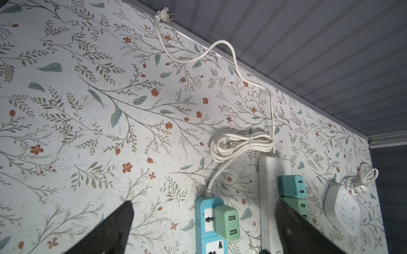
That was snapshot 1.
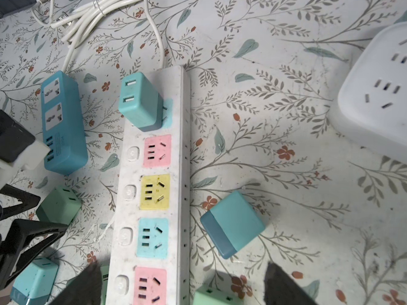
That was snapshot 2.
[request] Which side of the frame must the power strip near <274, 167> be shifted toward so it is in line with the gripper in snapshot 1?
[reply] left
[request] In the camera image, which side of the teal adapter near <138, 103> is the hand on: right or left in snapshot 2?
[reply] right
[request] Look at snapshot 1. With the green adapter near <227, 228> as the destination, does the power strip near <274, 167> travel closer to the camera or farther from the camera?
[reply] closer
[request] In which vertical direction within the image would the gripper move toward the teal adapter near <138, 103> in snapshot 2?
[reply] up
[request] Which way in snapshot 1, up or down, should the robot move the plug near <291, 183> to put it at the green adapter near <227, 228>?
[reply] down
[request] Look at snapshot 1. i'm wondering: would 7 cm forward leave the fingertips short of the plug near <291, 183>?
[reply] Yep.
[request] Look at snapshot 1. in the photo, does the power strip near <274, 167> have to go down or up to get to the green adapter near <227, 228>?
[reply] down
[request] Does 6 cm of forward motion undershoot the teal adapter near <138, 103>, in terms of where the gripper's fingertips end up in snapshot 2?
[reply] Yep.
